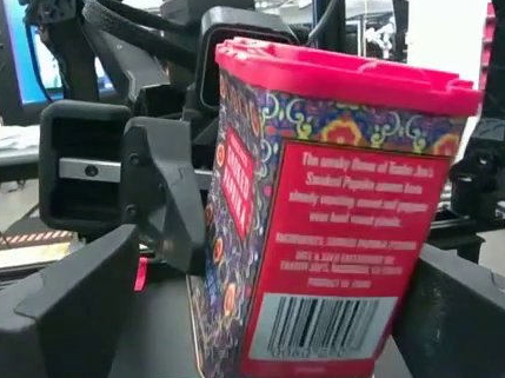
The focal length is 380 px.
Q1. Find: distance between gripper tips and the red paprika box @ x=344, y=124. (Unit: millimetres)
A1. around 54 mm

